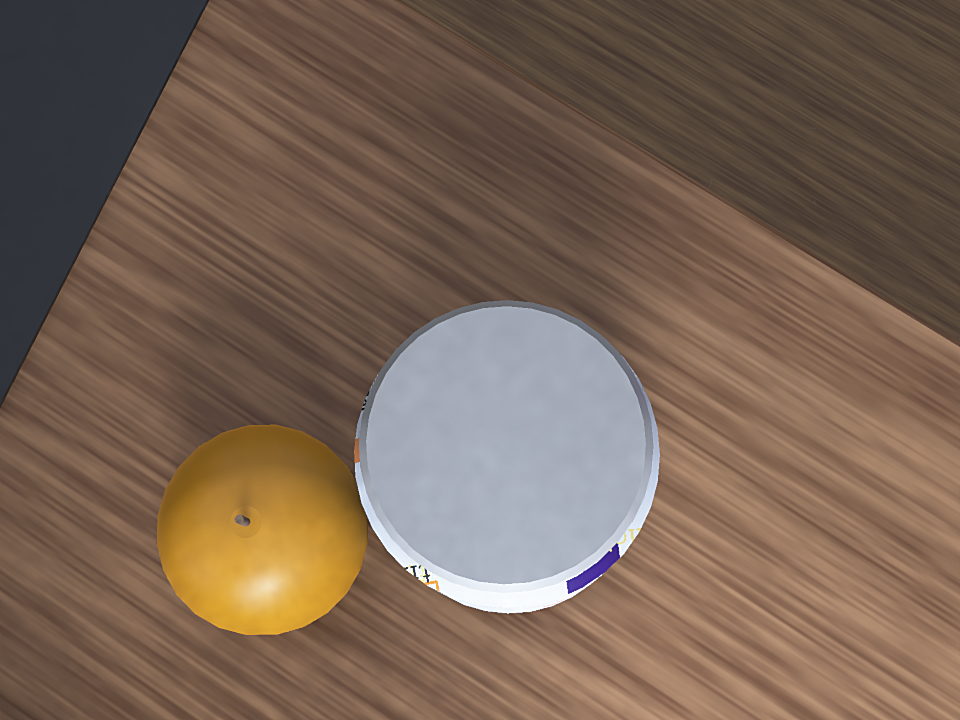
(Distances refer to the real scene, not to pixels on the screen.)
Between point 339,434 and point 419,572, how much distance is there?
0.11 meters

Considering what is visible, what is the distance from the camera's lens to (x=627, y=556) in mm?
475

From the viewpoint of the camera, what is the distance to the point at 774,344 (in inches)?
19.13

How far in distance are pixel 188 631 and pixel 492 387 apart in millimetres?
158

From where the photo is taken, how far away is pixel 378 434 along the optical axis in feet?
1.22

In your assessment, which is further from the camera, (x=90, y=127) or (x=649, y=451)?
(x=90, y=127)

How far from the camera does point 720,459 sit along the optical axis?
48.0 cm

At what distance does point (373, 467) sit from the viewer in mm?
372

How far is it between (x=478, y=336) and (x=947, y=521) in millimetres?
184

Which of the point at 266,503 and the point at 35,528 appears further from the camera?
the point at 35,528

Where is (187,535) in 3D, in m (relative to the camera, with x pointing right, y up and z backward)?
(-0.082, -0.049, -0.427)

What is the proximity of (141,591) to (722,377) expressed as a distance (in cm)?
19.6

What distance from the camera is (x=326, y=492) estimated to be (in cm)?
43.2

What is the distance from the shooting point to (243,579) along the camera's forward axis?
423 millimetres

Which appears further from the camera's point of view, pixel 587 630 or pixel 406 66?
pixel 406 66

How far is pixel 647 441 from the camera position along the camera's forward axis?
0.37 m

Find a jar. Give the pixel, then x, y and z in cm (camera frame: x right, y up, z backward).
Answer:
[506,455], at (0.6, -2.3, -37.1)

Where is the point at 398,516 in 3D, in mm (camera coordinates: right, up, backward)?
(-20, -38, -369)
